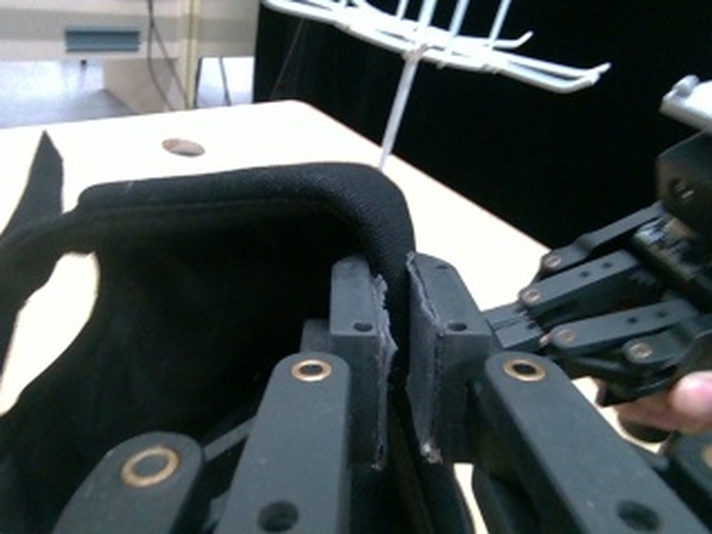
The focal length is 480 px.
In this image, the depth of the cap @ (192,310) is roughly 0.17 m.
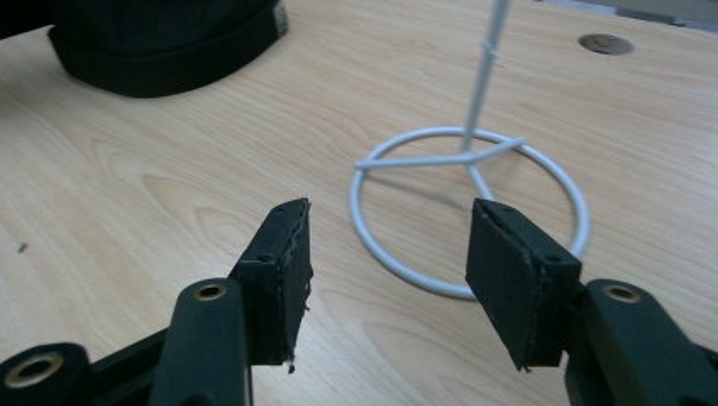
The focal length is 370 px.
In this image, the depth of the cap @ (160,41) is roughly 0.30 m.
